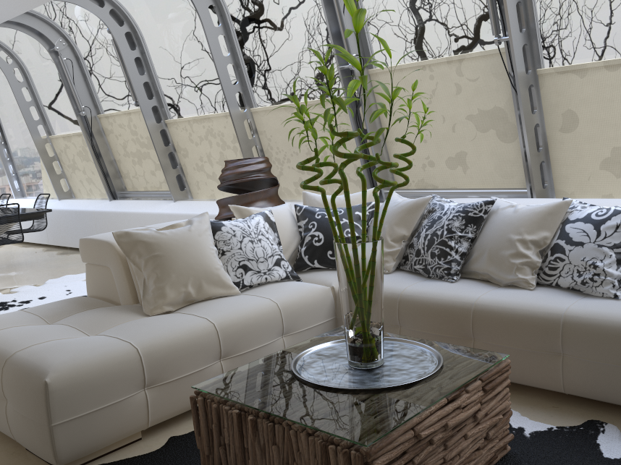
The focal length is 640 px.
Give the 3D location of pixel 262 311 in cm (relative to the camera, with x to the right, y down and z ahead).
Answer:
(-27, 43, 352)

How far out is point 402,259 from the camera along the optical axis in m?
4.10

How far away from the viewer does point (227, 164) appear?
588 cm

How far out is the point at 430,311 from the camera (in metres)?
3.49

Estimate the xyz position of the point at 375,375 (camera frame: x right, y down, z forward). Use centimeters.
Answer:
(25, 56, 250)

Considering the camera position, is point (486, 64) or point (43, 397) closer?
point (43, 397)

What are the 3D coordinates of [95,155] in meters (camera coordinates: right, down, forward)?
(-2.99, -1.07, 8.84)

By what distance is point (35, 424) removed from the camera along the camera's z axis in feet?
8.84

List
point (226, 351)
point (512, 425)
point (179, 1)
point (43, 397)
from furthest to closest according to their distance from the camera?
point (179, 1) → point (226, 351) → point (512, 425) → point (43, 397)

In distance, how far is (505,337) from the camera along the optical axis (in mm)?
3212

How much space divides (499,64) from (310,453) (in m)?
3.67

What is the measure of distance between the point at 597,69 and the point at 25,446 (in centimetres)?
417

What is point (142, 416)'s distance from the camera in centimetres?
295

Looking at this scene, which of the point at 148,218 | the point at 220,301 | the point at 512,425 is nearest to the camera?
the point at 512,425

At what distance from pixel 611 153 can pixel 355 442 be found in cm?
354

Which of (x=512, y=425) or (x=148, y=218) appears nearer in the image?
(x=512, y=425)

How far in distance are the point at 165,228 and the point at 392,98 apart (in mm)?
1888

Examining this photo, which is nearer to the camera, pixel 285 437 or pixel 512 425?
pixel 285 437

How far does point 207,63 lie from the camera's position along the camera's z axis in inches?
275

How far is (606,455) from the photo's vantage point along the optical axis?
8.51ft

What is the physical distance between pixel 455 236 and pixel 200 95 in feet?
14.5

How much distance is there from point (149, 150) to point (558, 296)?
621 cm

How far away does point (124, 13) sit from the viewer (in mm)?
7329
